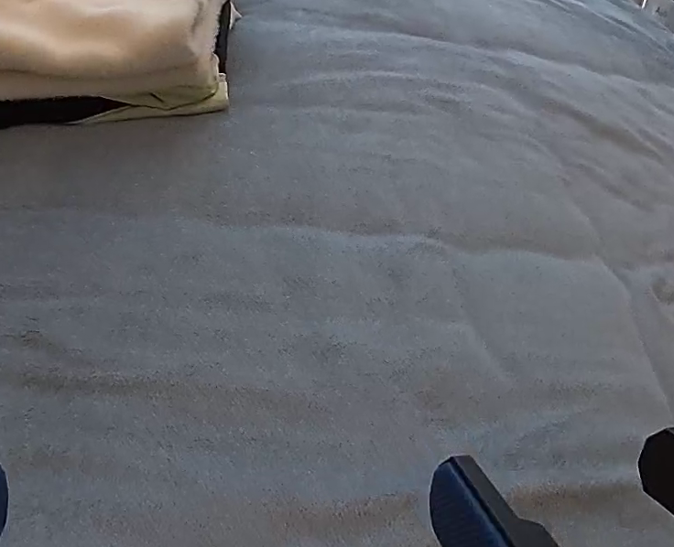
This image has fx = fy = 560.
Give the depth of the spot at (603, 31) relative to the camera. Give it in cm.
77.0 cm
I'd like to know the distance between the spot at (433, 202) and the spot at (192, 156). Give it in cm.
19.2 cm
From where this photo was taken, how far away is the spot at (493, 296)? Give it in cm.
37.1 cm
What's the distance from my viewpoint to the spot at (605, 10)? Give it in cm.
84.3 cm
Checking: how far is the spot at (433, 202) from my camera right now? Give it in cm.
43.0 cm
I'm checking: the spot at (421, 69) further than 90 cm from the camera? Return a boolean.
false
